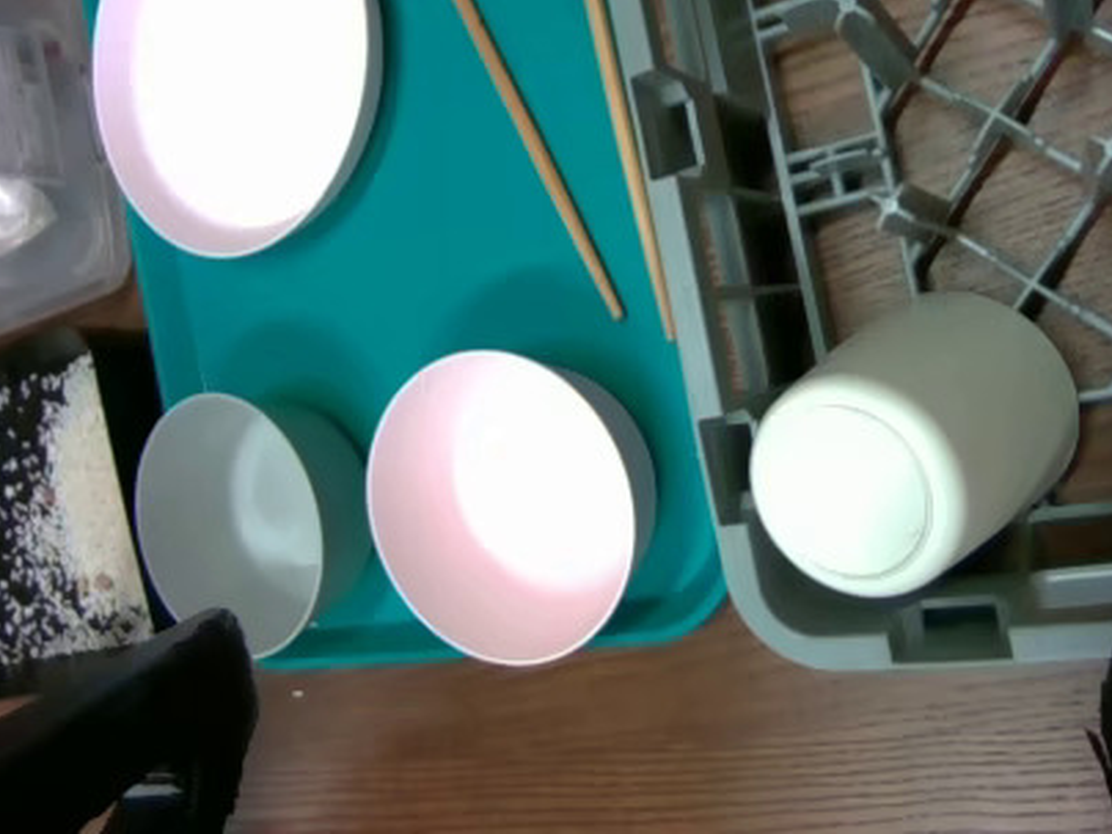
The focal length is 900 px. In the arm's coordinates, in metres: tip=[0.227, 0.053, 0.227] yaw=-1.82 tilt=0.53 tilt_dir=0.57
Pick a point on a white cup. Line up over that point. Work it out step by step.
White cup: pixel (917, 436)
Going straight down, the gripper lands at: (883, 450)
Error right in the picture ≈ 0.008 m
Error up in the picture ≈ 0.004 m
Picture right, in the arm's axes = (cos(yaw), sin(yaw)) = (cos(-1.82), sin(-1.82)) = (-0.247, -0.969)
Picture up, in the arm's axes = (-sin(yaw), cos(yaw)) = (0.969, -0.247)
Move = error right * picture right + error up * picture up = 0.008 * (-0.247, -0.969) + 0.004 * (0.969, -0.247) = (0.002, -0.009) m
Goal = tip + move = (0.227, 0.053) + (0.002, -0.009) = (0.229, 0.044) m
Distance to move = sqrt(0.002^2 + (-0.009)^2) = 0.009 m
Lined up before moving (within 0.02 m)? 0.009 < 0.02, so yes
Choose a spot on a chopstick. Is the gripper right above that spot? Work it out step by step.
Chopstick: pixel (562, 202)
Going straight down, the gripper lands at: (883, 450)
Error right in the picture ≈ -0.150 m
Error up in the picture ≈ 0.068 m
Picture right, in the arm's axes = (cos(yaw), sin(yaw)) = (cos(-1.82), sin(-1.82)) = (-0.247, -0.969)
Picture up, in the arm's axes = (-sin(yaw), cos(yaw)) = (0.969, -0.247)
Move = error right * picture right + error up * picture up = -0.150 * (-0.247, -0.969) + 0.068 * (0.969, -0.247) = (0.103, 0.129) m
Goal = tip + move = (0.227, 0.053) + (0.103, 0.129) = (0.330, 0.182) m
Distance to move = sqrt(0.103^2 + 0.129^2) = 0.165 m
Lined up (within 0.02 m)? 0.165 >= 0.02, so no
